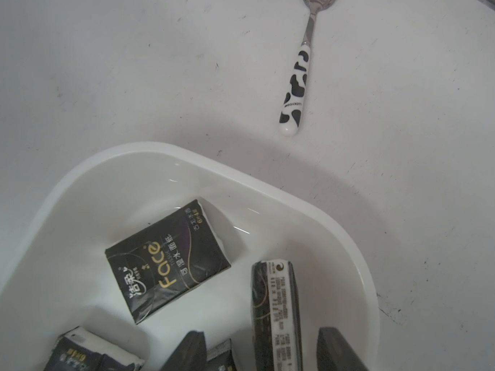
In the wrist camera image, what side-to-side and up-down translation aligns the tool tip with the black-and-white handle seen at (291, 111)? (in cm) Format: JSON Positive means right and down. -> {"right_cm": 3.7, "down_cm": -5.8}
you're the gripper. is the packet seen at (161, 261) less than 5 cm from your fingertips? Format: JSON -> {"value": false}
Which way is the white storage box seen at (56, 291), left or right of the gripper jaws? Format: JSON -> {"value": "left"}
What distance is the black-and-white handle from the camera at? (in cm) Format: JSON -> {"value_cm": 19.6}
